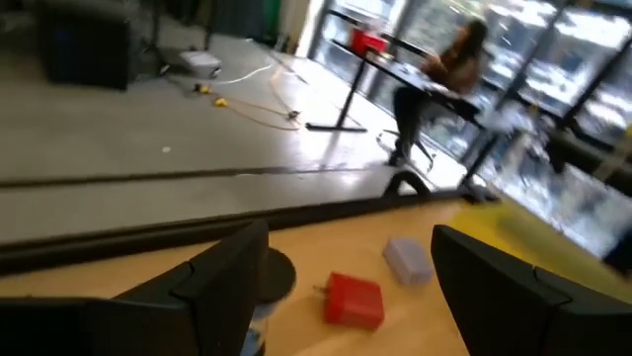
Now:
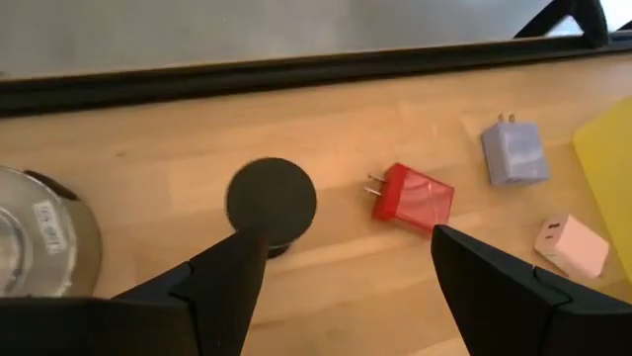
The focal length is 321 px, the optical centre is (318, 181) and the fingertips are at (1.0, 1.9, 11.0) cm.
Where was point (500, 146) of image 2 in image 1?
[398, 256]
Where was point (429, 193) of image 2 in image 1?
[363, 291]
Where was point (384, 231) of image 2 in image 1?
[337, 333]
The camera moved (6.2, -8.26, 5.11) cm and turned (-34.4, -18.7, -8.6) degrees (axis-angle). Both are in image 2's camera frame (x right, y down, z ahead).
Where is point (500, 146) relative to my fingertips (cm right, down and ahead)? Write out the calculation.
In image 1: (398, 256)
Lens distortion: small
Without the rotation = (398, 256) rotated by (34.4, 18.7, 8.6) degrees = (533, 75)
Shift in y = 75 - 146 = -71 px
Pixels from centre = 75 - 181 = -106 px
Depth = (focal length · move down - pixels from centre · move ahead) / shift = (321 · (-8.26) - (-106) · 5.11) / (-71) = (-2651.46 - (-541.66)) / (-71) = -2109.8 / (-71) = 29.7 cm
Right of the camera ≈ 17.0 cm
Down from the camera ≈ -3.2 cm
Offset = (right, down, depth) - fingertips = (17.0, -3.2, 29.7) - (1.0, 1.9, 11.0) = (16.0, -5.1, 18.7) cm
Between the fingers? no
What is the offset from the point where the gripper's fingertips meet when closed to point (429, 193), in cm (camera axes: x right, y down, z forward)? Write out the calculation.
In image 1: (363, 291)
Lens distortion: small
Without the rotation = (363, 291) rotated by (34.4, 18.7, 8.6) degrees = (476, 107)
Shift in y = 107 - 193 = -86 px
Pixels from centre = 107 - 181 = -74 px
Depth = (focal length · move down - pixels from centre · move ahead) / shift = (321 · (-8.26) - (-74) · 5.11) / (-86) = (-2651.46 - (-378.14)) / (-86) = -2273.32 / (-86) = 26.4 cm
Right of the camera = (x - centre x) · depth / focal length = (429 - 318) · 26.4 / 321 = 9.1 cm
Down from the camera = (y - centre y) · depth / focal length = (193 - 181) · 26.4 / 321 = 1.0 cm
Offset = (right, down, depth) - fingertips = (9.1, 1.0, 26.4) - (1.0, 1.9, 11.0) = (8.1, -0.9, 15.4) cm
Between the fingers? no
